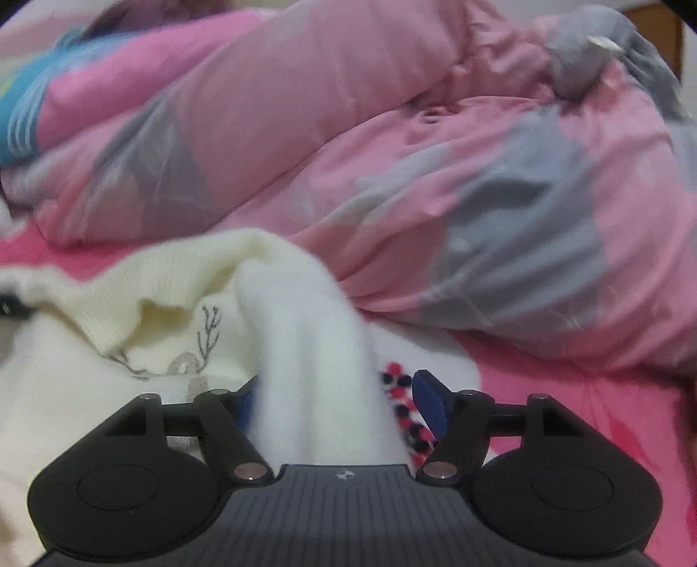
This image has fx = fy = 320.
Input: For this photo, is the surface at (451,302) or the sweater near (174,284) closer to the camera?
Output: The sweater near (174,284)
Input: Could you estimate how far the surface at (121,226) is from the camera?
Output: 10.1 in
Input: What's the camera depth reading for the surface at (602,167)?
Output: 6.1 in
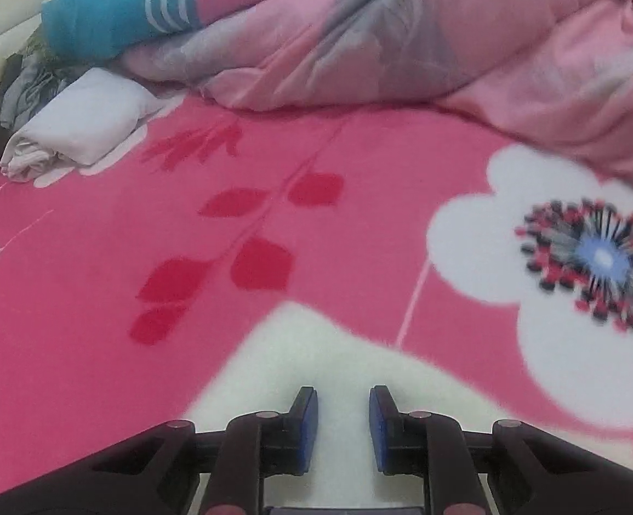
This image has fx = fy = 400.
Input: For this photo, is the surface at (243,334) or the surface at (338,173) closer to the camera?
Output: The surface at (243,334)
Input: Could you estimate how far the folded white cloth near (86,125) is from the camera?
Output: 17.1 in
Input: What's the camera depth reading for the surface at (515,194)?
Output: 11.3 in
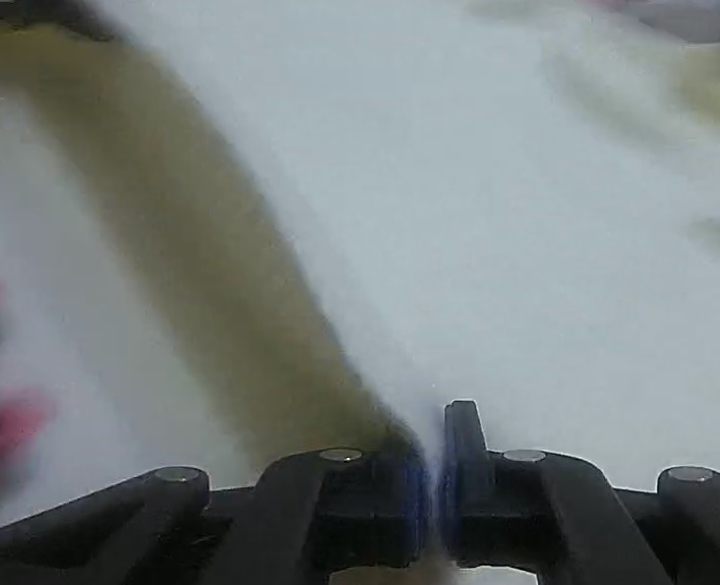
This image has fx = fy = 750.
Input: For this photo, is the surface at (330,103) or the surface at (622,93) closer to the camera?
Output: The surface at (330,103)
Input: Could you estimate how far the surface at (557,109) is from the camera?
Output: 15.3 in
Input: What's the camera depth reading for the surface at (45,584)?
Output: 2.7 in
